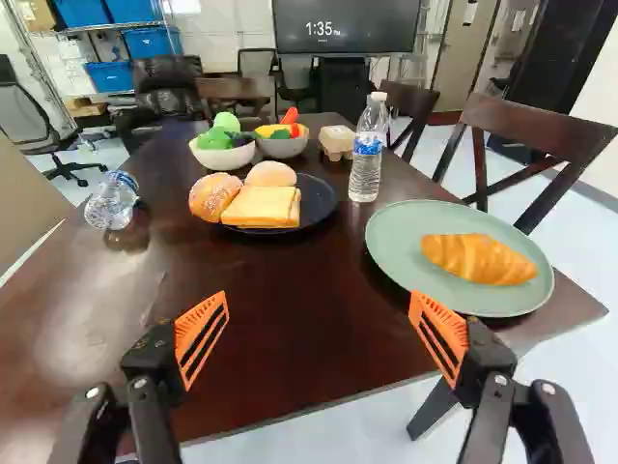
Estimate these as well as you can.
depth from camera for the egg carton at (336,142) Around 62 cm
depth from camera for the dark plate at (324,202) Around 47 cm
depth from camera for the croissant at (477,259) Around 30 cm
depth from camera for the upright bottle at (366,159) Around 42 cm
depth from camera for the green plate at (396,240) Around 37 cm
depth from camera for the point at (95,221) Around 37 cm
